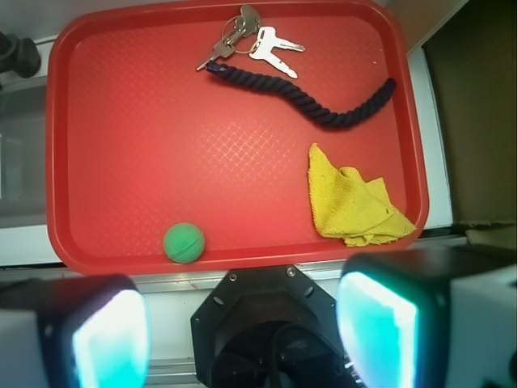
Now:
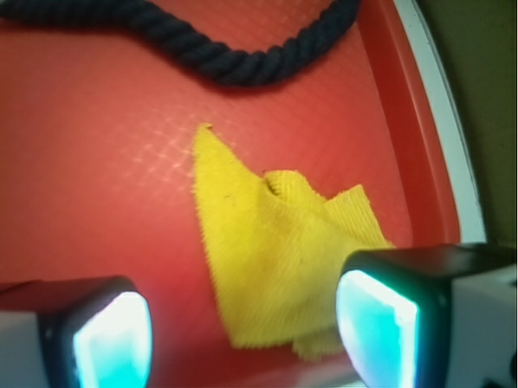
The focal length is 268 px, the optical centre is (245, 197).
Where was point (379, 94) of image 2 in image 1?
[398, 135]
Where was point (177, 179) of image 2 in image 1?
[300, 166]
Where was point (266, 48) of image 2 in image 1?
[346, 112]
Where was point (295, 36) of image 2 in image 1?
[359, 106]
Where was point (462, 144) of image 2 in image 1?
[444, 164]
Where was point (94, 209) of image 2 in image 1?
[265, 174]
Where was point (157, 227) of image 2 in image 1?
[290, 185]
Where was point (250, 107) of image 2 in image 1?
[335, 137]
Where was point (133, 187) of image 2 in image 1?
[281, 167]
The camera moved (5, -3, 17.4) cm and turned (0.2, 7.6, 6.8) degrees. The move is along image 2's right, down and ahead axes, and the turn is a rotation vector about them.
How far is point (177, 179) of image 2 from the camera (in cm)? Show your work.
In image 1: (300, 166)
Lens distortion: small
Corrected for the turn = (300, 166) rotated by (-0.2, -7.6, -6.8) degrees = (260, 163)
Disparity in x = 260 - 177 = 83 px
Pixels from centre = 260 - 245 = 15 px
Depth = (focal length × move right - pixels from centre × move ahead) / disparity = (268 × 5 - 15 × 17.4) / 83 = (1340 - 261) / 83 = 1079 / 83 = 13.0 cm
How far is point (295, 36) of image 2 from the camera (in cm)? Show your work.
In image 1: (359, 106)
Lens distortion: too large to triangulate
Depth by eye ≈ 14.5 cm
